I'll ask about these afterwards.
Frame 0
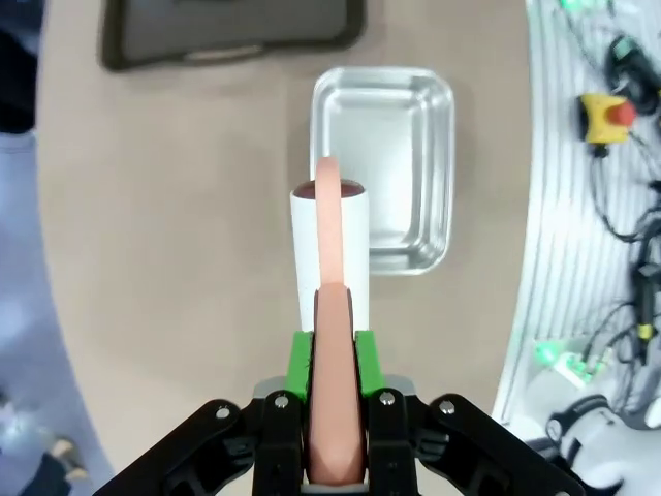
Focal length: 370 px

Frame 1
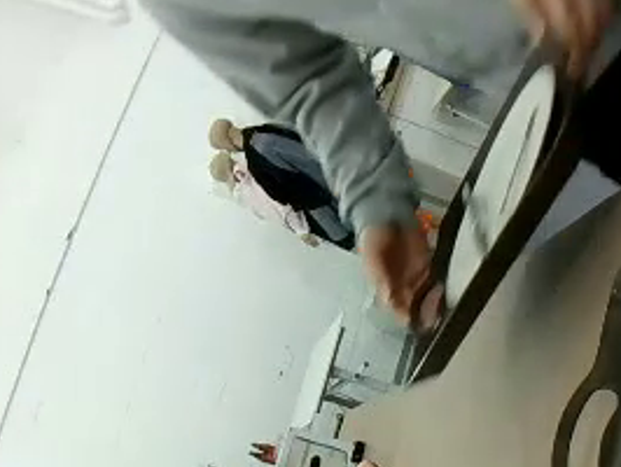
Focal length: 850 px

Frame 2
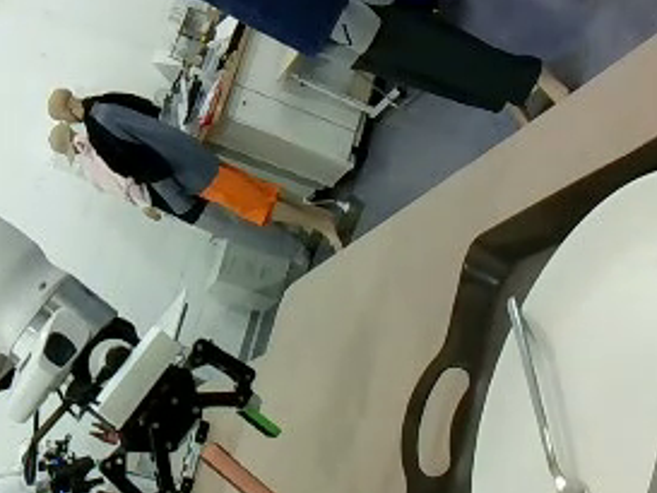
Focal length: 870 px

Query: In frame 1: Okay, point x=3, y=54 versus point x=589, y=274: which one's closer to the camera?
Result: point x=589, y=274
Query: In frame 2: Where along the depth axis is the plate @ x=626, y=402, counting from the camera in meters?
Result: about 0.450 m
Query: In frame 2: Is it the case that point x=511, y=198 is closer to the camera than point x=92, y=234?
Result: yes
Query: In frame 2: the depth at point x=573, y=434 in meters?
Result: about 0.485 m
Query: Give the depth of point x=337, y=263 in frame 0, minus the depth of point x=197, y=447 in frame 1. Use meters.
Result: -4.827 m
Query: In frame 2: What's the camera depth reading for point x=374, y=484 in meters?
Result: about 0.759 m
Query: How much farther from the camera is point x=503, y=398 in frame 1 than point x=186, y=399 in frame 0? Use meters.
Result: 0.466 m
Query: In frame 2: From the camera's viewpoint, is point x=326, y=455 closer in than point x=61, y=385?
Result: no
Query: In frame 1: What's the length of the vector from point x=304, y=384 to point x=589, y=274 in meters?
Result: about 4.471 m
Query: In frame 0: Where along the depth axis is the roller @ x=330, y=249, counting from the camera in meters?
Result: about 0.158 m
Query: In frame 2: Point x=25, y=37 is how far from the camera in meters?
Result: about 4.988 m
